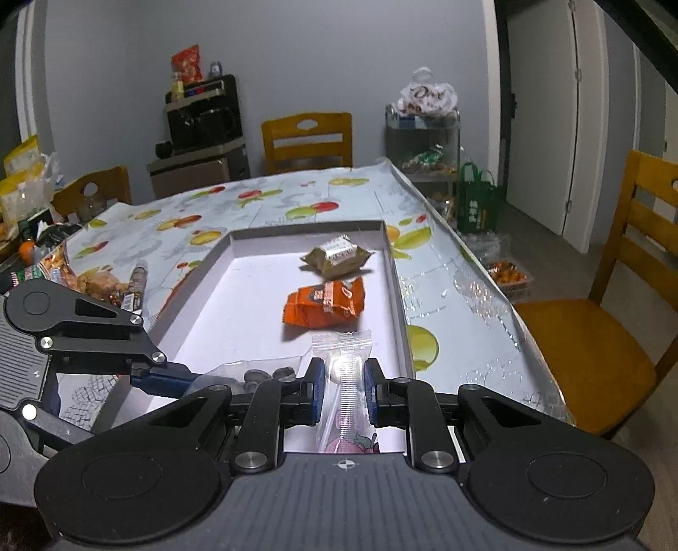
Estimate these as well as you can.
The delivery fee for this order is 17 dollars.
Which is closest to the camera between the spot at <254, 26> and the tray at <199, 280>?
tray at <199, 280>
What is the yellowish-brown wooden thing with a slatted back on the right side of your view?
It is a wooden chair.
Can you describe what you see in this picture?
A black gripper holds a clear packet over a white tray with small wrapped items, on a dining table with a fruit-patterned cover and wooden chairs around it.
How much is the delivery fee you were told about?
The delivery fee is 17 dollars.
how far is the white shopping bag at <424, 100> from the orange snack at <326, 303> in real life
Measure in m.
1.299
